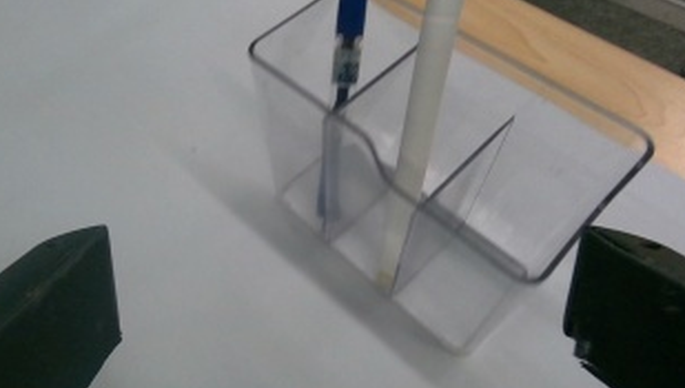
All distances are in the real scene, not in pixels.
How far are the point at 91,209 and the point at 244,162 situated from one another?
0.089m

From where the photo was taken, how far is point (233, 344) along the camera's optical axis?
21.8 cm

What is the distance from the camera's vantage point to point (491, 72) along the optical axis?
0.186 meters

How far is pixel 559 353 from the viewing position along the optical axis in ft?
0.731

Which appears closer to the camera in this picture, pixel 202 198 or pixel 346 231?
pixel 346 231

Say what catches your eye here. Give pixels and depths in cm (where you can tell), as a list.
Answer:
- clear holder (537, 189)
- white pen (426, 94): 18.8 cm

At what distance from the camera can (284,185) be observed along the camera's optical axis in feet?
0.792

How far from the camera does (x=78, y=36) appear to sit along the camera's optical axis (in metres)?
0.333

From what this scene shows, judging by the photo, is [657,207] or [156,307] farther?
[657,207]

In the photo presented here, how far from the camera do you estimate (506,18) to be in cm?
38.2

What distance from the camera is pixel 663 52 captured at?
4.318ft

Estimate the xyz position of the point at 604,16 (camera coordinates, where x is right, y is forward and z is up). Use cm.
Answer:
(69.9, 138.8, 47.6)

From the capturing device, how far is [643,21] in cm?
137.8

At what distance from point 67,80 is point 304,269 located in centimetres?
21.2

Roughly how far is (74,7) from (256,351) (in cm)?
30.0

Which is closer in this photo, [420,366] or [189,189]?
[420,366]

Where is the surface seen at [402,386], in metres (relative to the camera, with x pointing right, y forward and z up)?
(0.026, 0.211, -0.085)

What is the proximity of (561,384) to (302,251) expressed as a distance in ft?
0.431
